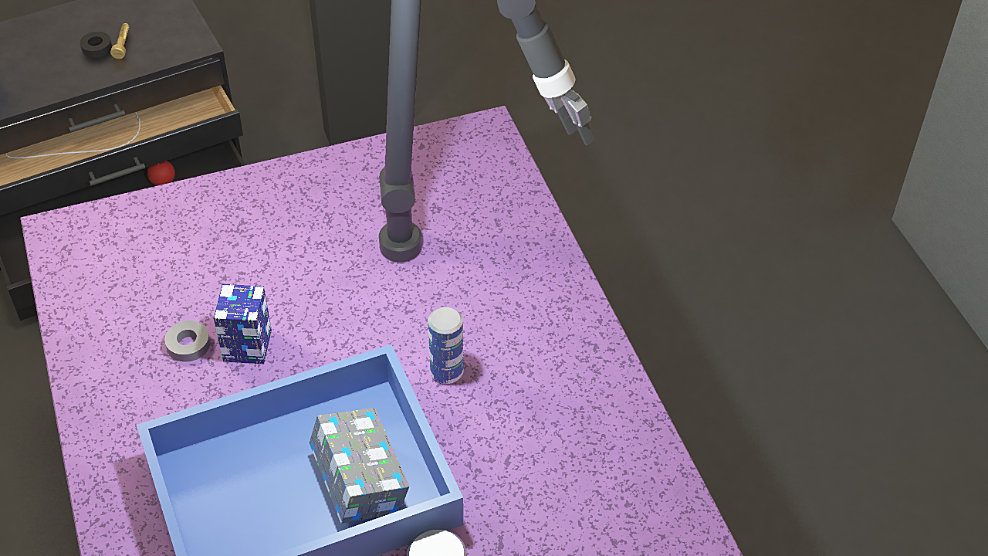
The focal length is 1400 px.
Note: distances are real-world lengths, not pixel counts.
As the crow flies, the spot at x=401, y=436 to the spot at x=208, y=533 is 0.32 m.
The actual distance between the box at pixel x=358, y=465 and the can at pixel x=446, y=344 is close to 0.24 m.
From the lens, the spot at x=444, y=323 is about 2.12 m away.
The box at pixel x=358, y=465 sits 2.02 m from the camera.
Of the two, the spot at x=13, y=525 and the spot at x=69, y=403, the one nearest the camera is the spot at x=69, y=403.
